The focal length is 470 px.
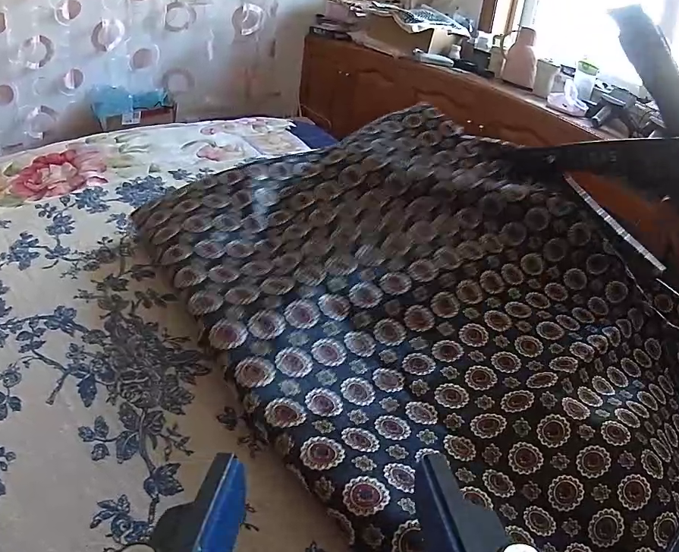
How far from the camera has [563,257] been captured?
26.9 cm

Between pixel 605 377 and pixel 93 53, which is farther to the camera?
pixel 93 53

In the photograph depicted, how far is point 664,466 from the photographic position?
165 mm

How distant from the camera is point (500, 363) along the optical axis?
217 mm

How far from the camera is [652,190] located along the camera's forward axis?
0.224 m

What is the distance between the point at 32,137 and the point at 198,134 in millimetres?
940

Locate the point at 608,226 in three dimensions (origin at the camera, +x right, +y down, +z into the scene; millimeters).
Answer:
(173, -37, 264)

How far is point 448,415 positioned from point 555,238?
0.149 m

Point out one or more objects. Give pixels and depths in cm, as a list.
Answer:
- dark navy medallion-print garment [451, 360]: 21.8 cm
- bed [34, 314]: 22.5 cm

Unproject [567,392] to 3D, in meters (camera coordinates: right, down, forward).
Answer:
(0.110, 0.053, 0.199)

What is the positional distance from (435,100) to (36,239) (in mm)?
1558

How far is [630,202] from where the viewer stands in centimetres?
110.3

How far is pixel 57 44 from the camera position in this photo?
4.873 ft

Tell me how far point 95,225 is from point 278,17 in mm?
2059

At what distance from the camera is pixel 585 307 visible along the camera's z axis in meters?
0.250

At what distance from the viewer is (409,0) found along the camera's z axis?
189.5 cm

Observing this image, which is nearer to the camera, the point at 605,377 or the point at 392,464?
the point at 392,464
